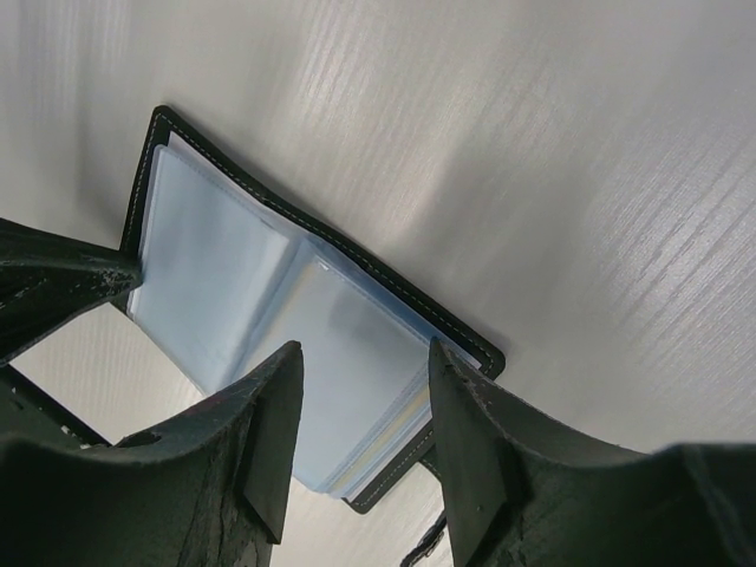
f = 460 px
<question>Measured only along the gripper's pointing direction, how far away from the fingertips is the card holder @ (x=248, y=274) (centimeters)?</question>
<answer>4 cm.</answer>
<question>what's the side-to-side gap from the fingers to the card holder @ (x=248, y=274)
Report lengths in centimeters.</question>
<answer>Left by 5 cm.</answer>
